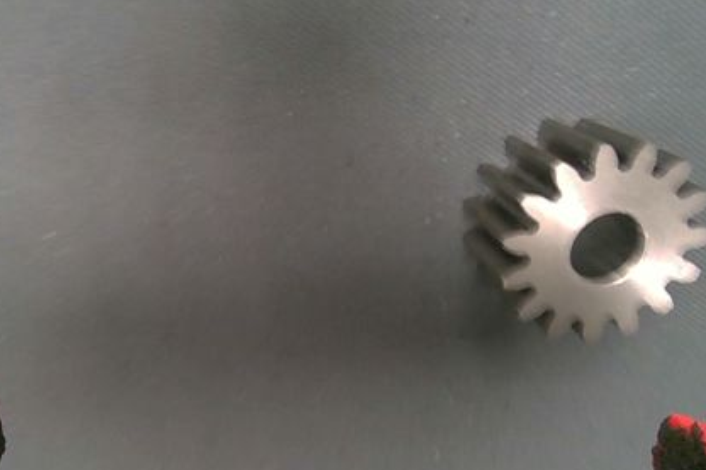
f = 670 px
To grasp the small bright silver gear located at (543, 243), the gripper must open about 45 millimeters.
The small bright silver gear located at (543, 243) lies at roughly 131 millimeters from the camera.
